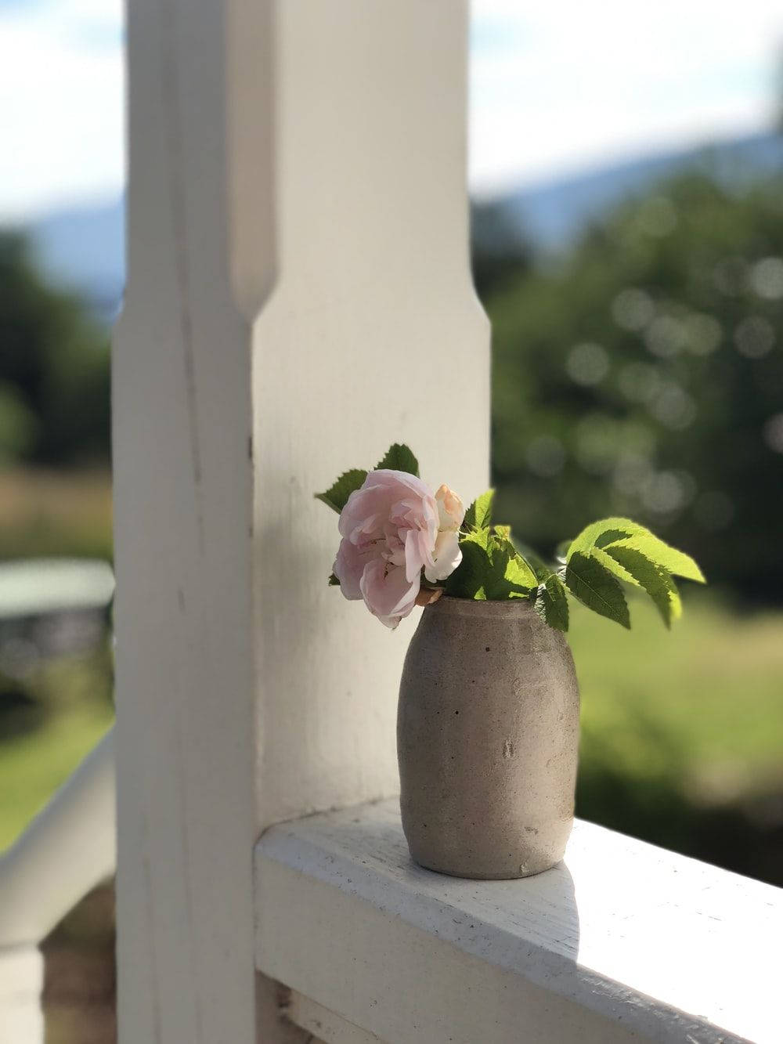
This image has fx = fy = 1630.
The stoneware vase seen at <487, 739> is how far from the camera? Give it in m.
About 0.700 metres

The stoneware vase seen at <487, 739> — how wide is it in reality? Give it in m.
About 0.078 metres

How much is the width of the pink rose? Give it in m.
About 0.054 metres

Judging from the image, how far is the stoneware vase seen at <487, 739> from the flower arrangement seen at <482, 554>? Give it in m.
About 0.081 metres

Looking at this picture, how long is the stoneware vase seen at <487, 739>? Give it in m.
About 0.119 metres

Give the true size of the green leaf seen at <637, 542> along its longest axis. Give it in m.
About 0.054 metres

